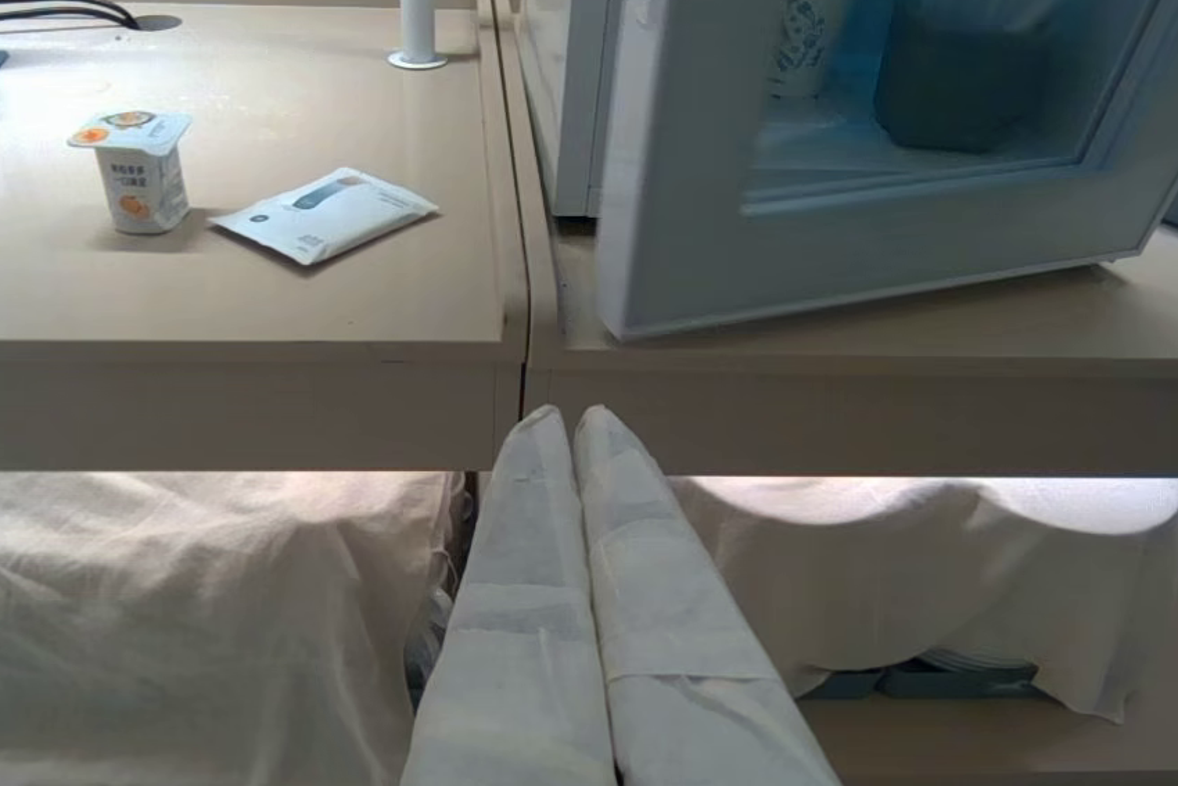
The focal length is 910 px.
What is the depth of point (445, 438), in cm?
55.4
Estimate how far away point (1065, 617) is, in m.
0.819
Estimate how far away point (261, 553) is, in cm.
78.5
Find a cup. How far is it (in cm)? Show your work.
Pixel: (132, 169)
Opposite edges: (128, 234), (130, 111)
Size in the image = √((130 - 128)² + (234 - 111)²) = 123 px
Physical size ≈ 7.6 cm
Depth = focal length × physical size / size in the image = 910 × 7.6 / 123 = 56.2 cm
